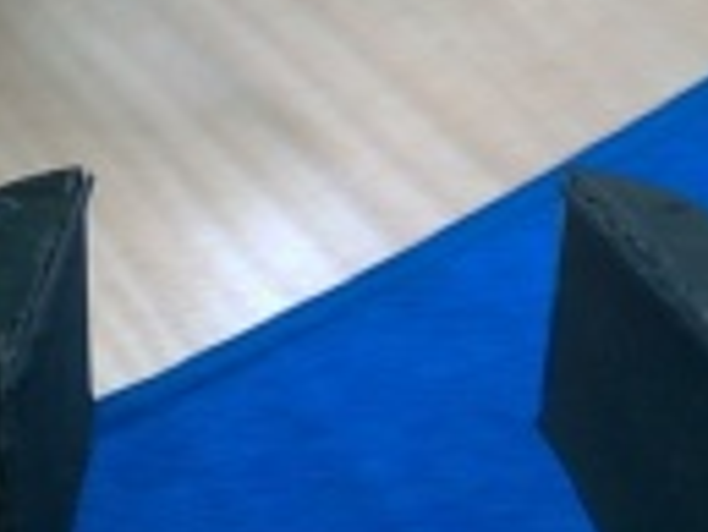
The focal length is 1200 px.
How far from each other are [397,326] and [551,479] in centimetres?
3.2

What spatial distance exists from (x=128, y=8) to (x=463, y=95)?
0.214 feet

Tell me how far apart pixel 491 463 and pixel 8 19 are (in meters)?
0.12

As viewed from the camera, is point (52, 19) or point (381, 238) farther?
point (52, 19)

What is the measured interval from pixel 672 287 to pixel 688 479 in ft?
0.04

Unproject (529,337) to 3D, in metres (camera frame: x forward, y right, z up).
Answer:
(0.178, 0.025, -0.010)

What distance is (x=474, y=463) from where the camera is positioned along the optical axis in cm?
16.8

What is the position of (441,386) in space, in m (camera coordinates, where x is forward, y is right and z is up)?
(0.175, 0.012, -0.017)

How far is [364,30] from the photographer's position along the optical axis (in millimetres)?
214

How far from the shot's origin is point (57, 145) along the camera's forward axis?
20.3 centimetres

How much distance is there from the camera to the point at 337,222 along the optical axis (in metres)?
0.19

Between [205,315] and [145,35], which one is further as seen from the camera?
[145,35]

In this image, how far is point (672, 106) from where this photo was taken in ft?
0.66

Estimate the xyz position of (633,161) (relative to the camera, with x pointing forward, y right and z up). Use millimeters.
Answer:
(195, 44, 17)

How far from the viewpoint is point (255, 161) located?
0.654 feet

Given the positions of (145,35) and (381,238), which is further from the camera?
(145,35)

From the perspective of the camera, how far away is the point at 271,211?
194 millimetres

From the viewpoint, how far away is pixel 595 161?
0.20m

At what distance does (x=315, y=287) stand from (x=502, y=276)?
2.8cm

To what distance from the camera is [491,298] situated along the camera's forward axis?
0.597 ft

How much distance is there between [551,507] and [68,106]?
0.11 m
